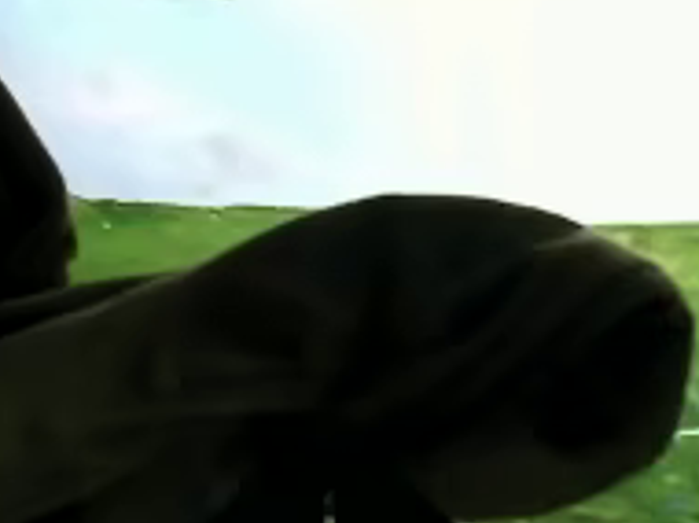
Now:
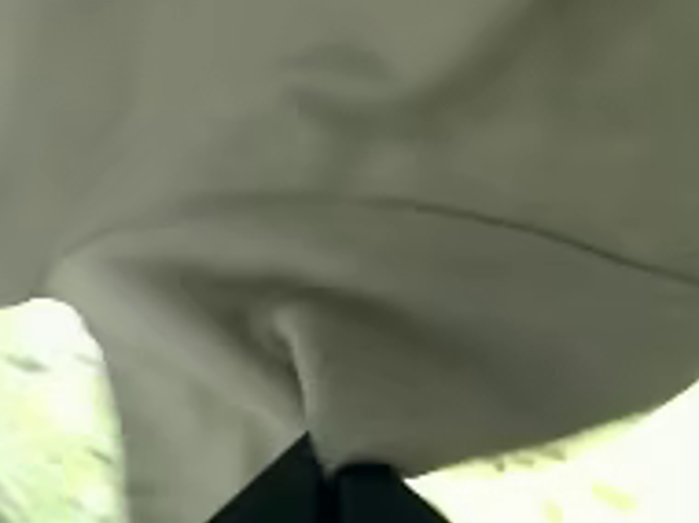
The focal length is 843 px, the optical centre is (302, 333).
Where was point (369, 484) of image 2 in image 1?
on the gripper
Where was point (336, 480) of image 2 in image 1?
on the gripper
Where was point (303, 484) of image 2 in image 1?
on the gripper
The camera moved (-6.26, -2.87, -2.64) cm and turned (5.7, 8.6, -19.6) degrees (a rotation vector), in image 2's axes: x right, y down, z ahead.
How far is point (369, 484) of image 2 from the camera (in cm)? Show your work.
In image 1: it moves with the camera, so can't triangulate
Depth by eye ~ 13.5 cm
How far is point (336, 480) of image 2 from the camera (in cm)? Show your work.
In image 1: it moves with the camera, so can't triangulate
Depth by eye ~ 14.0 cm
